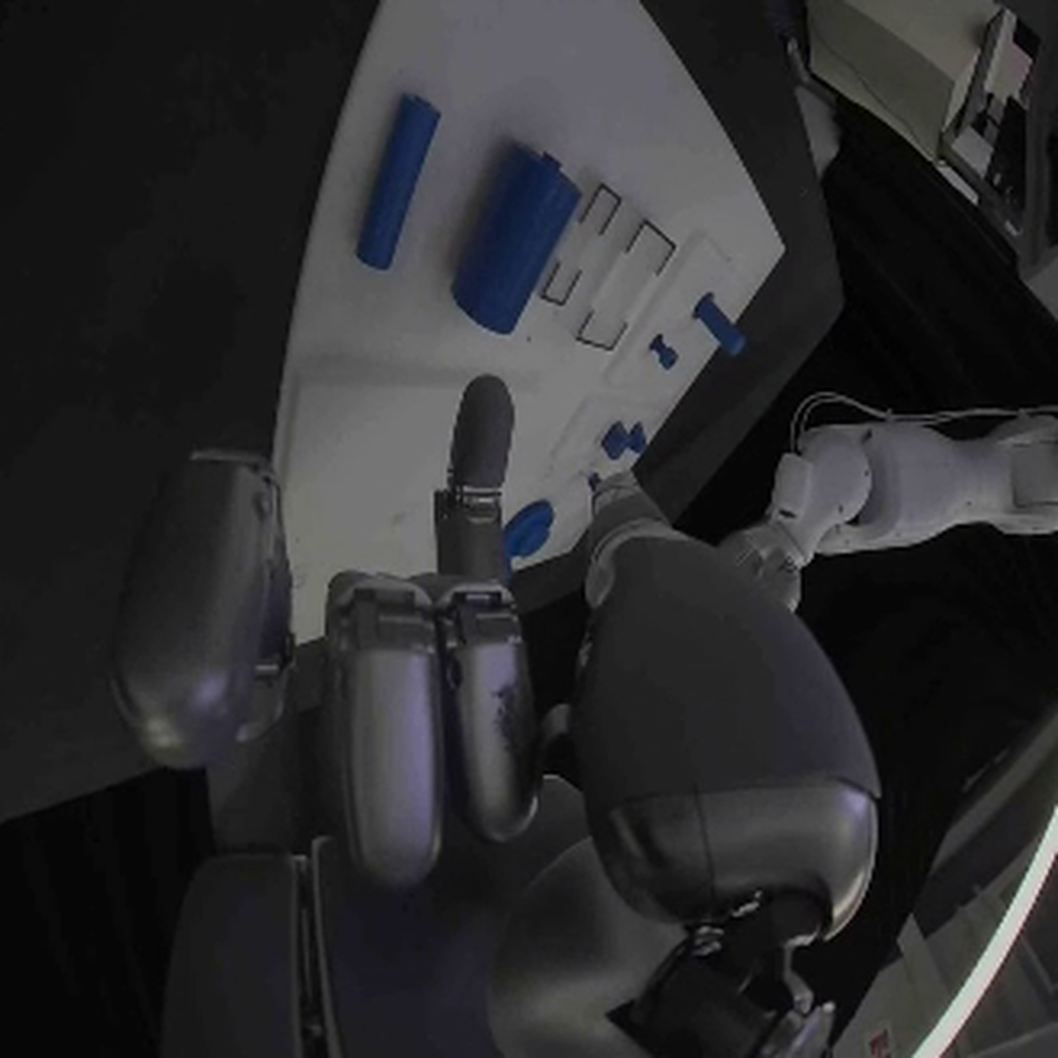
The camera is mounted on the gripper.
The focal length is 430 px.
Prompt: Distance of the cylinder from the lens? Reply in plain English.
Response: Estimated at 0.153 m.

